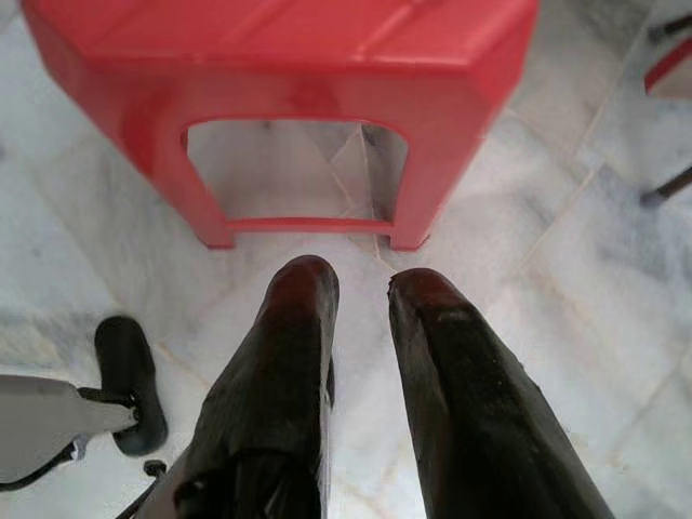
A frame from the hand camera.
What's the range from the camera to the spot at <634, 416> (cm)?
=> ~64.6 cm
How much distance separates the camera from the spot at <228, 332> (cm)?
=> ~63.6 cm
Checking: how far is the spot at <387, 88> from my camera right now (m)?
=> ~0.222 m
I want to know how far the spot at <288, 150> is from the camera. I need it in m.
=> ~0.660 m
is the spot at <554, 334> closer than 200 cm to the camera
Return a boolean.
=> true
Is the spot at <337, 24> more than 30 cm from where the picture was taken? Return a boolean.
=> false
